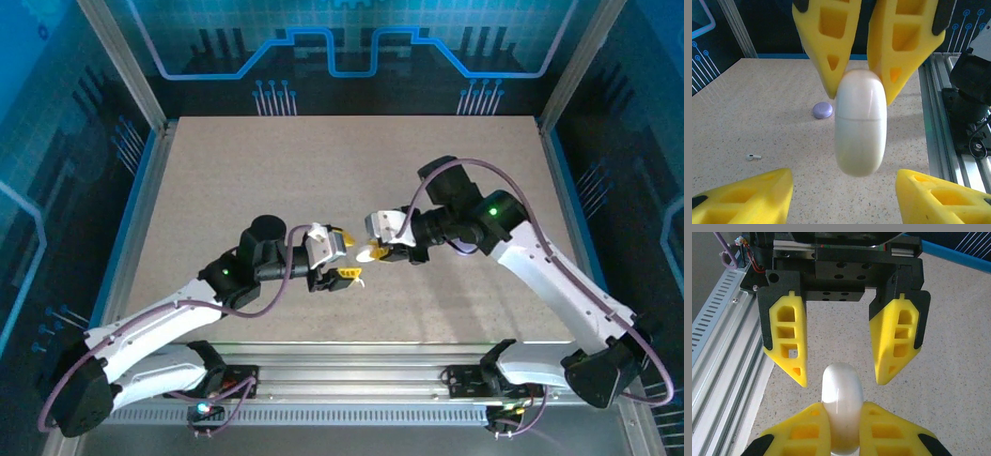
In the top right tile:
Query: Please identify which of the lavender case at [822, 110] and the white charging case at [861, 134] is nearest the camera.
Result: The white charging case
Query: The white charging case at [861, 134] width? Report lengths in centimetres.
Result: Approx. 1.9 cm
Query: Distance of the table at [785, 134] from the lens? Report lengths in centimetres.
Result: Approx. 42.3 cm
Query: The white charging case at [861, 134] — how long is it? Report lengths in centimetres.
Result: Approx. 4.3 cm
